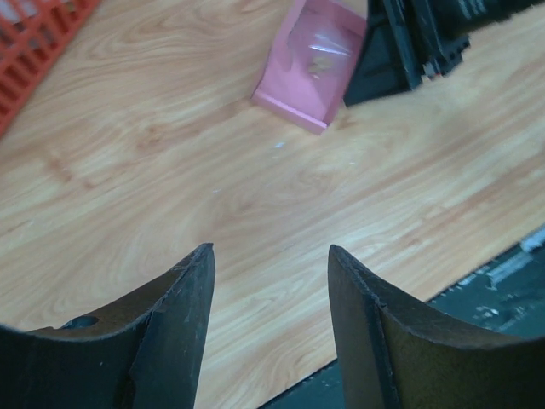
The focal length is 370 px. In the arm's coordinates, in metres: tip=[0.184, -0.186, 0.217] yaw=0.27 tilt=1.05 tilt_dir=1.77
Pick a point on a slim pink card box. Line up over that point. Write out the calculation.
Slim pink card box: at (301, 87)
Going straight down, the gripper lands at: (242, 259)
Gap right in the image ~ 0.054 m
Gap up in the image ~ 0.178 m
Image right, in the arm's axes = (cos(yaw), sin(yaw)) = (cos(0.27), sin(0.27)) = (0.964, 0.267)
Image up, in the arm's axes = (-sin(yaw), cos(yaw)) = (-0.267, 0.964)
Move = gap right * image right + gap up * image up = 0.054 * (0.964, 0.267) + 0.178 * (-0.267, 0.964) = (0.005, 0.186) m
Goal = tip + move = (0.184, -0.186) + (0.005, 0.186) = (0.189, 0.000) m
Length of the move = sqrt(0.005**2 + 0.186**2) = 0.186 m
Lined up to begin with (within 0.02 m)? 0.186 >= 0.02, so no
